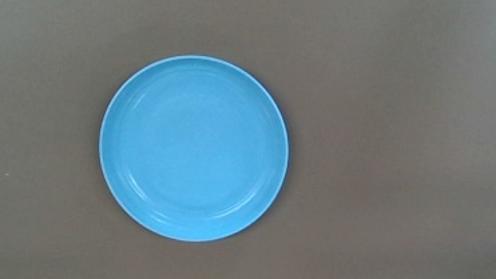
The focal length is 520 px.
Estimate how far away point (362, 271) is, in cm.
61.2
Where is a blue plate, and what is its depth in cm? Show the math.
Position in the image: (193, 138)
Opposite edges: (100, 148), (288, 148)
Size in the image = 288 − 100 = 188 px
Actual size ≈ 20.2 cm
Depth = focal length × actual size / size in the image = 520 × 20.2 / 188 = 55.9 cm
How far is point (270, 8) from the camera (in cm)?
53.6
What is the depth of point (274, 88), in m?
0.56
